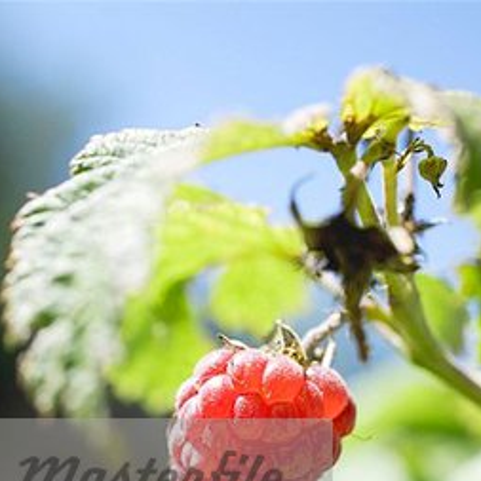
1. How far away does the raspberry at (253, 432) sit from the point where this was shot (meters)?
About 0.220 m from the camera.
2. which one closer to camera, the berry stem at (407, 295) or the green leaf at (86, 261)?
The green leaf is in front.
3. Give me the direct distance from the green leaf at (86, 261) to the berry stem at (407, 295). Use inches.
approx 2.0 in
